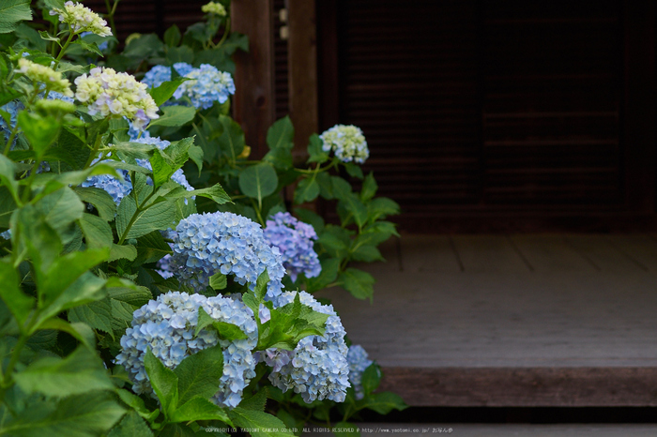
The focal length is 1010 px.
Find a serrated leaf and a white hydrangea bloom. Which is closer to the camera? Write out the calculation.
Serrated leaf: pixel (65, 375), depth ≈ 106.0 cm
White hydrangea bloom: pixel (116, 96), depth ≈ 131.1 cm
Compare the depths: 106.0 < 131.1
Answer: serrated leaf
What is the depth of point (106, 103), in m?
1.308
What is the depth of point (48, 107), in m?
1.145
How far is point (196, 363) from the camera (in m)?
1.303
